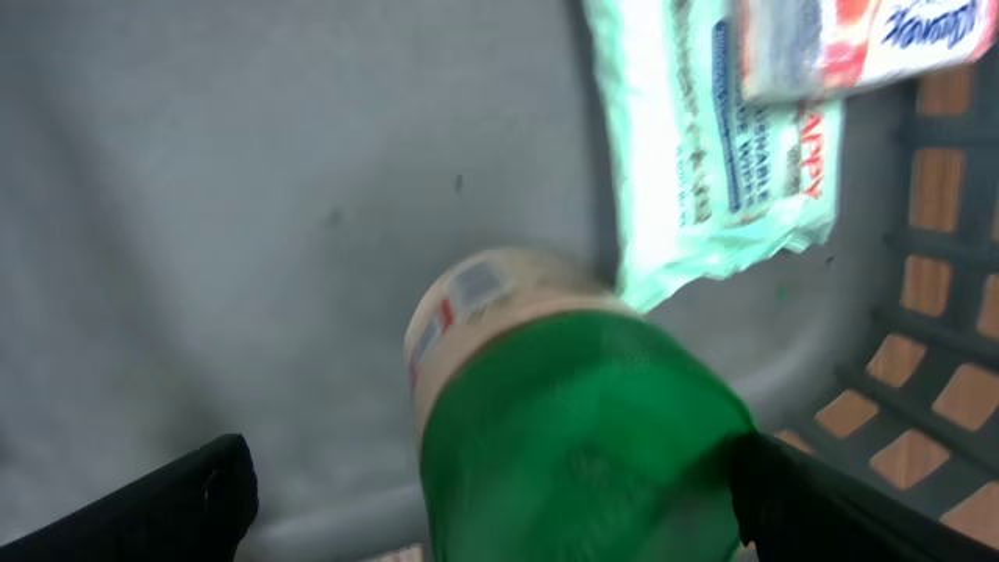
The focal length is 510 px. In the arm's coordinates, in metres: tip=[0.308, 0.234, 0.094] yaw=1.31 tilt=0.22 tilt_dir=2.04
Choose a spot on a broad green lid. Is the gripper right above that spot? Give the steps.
Broad green lid: at (584, 423)
Where the gripper would land: (496, 461)
Error right in the picture: about 0.013 m
Error up in the picture: about 0.014 m
Picture right, in the arm's axes = (cos(yaw), sin(yaw)) = (cos(1.31), sin(1.31)) = (0.258, 0.966)
Picture up, in the arm's axes = (-sin(yaw), cos(yaw)) = (-0.966, 0.258)
Move = error right * picture right + error up * picture up = 0.013 * (0.258, 0.966) + 0.014 * (-0.966, 0.258) = (-0.010, 0.016) m
Goal = tip + move = (0.308, 0.234) + (-0.010, 0.016) = (0.298, 0.250) m
Length of the move = sqrt((-0.010)^2 + 0.016^2) = 0.019 m
Lined up (within 0.02 m)? 0.019 < 0.02, so yes
